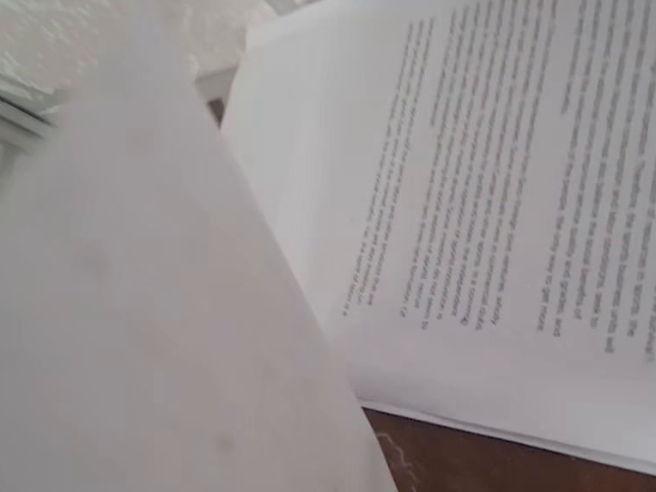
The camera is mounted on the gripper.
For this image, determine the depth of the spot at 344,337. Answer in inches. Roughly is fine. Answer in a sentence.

From the viewpoint of this photo, the spot at 344,337 is 11 in away.

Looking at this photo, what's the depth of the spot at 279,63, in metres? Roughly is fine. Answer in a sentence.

The spot at 279,63 appears at a camera distance of 0.38 m.

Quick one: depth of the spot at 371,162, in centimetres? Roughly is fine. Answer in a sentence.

The spot at 371,162 has a depth from the camera of 30 cm.

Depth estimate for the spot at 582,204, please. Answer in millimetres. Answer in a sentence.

The range from the camera to the spot at 582,204 is 213 mm.

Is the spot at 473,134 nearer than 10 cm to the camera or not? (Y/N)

N.

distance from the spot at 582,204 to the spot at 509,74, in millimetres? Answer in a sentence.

The Euclidean distance from the spot at 582,204 to the spot at 509,74 measures 71 mm.

